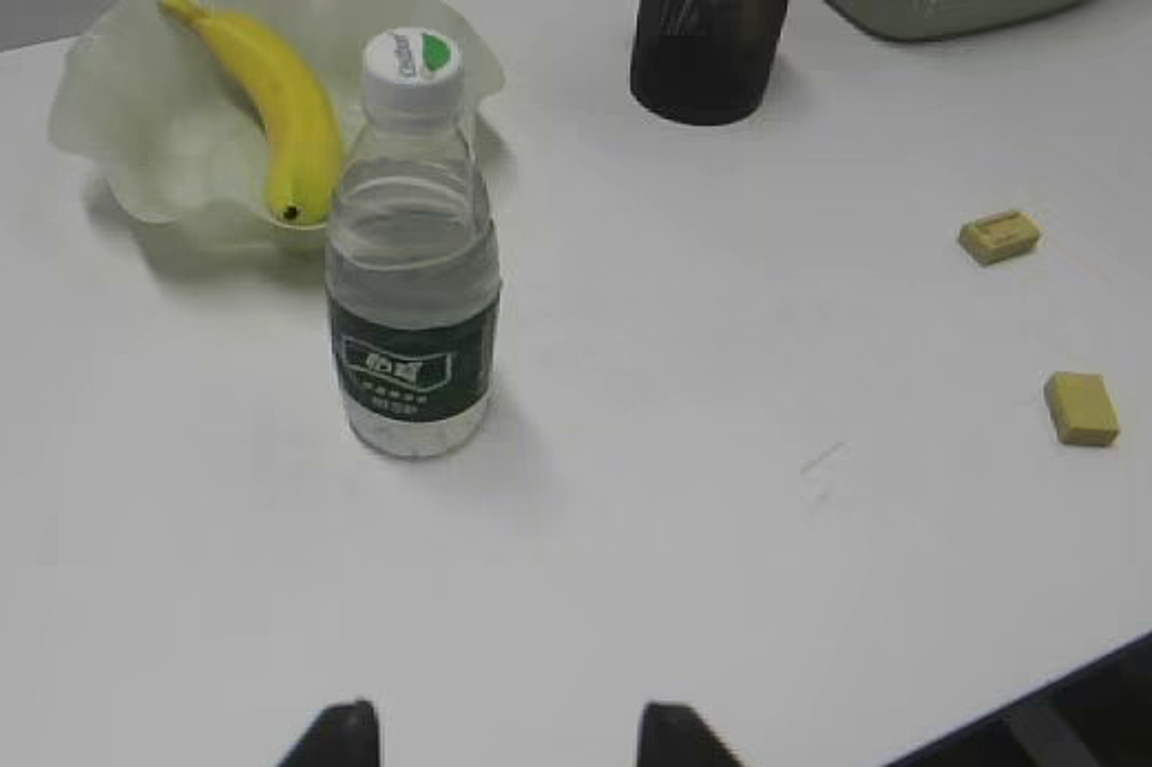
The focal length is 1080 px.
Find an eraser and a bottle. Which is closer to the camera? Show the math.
Eraser: pixel (1084, 414), depth ≈ 46.4 cm
Bottle: pixel (410, 266), depth ≈ 37.3 cm
Comparison: 37.3 < 46.4
Closer to the camera: bottle
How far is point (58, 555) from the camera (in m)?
0.420
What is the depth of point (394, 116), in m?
0.338
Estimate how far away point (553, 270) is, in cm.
52.6
